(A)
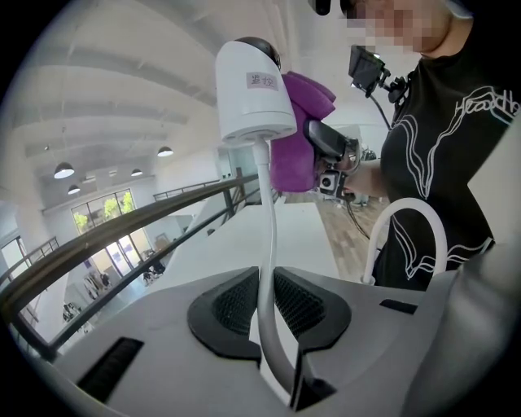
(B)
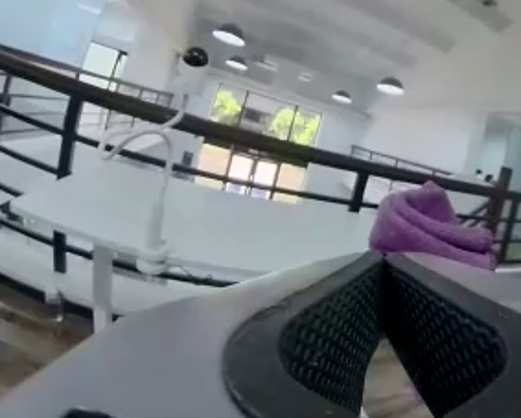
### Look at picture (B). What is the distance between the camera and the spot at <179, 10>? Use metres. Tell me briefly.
It's about 5.80m away.

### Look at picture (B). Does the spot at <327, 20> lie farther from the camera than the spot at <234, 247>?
Yes.

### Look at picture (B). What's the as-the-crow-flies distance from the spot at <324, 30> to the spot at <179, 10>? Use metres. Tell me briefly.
Estimated: 3.53m.

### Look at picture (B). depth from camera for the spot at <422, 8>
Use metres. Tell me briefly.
Maybe 3.45m.

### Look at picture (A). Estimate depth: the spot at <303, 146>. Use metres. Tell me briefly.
0.13m from the camera.

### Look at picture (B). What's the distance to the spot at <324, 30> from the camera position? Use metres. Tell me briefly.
Its depth is about 5.61m.

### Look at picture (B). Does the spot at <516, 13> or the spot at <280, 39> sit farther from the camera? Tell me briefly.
The spot at <280, 39> is the farther one.

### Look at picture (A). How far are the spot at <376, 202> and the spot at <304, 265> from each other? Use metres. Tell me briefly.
They're about 3.86m apart.

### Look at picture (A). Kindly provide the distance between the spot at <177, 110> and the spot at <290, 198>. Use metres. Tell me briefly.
approx 5.32m

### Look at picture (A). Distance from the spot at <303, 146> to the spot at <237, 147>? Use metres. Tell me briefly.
I'd say 6.70m.

